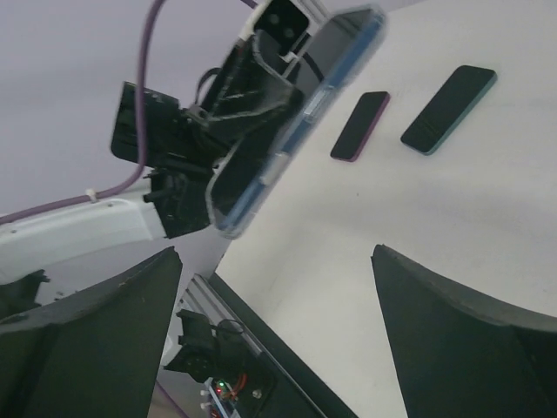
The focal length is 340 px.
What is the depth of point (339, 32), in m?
0.191
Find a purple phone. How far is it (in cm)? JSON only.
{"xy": [359, 128], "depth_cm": 62.8}
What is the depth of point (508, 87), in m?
0.453
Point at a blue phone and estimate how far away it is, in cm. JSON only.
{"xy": [335, 56], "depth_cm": 18.1}
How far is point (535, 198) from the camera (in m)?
0.369
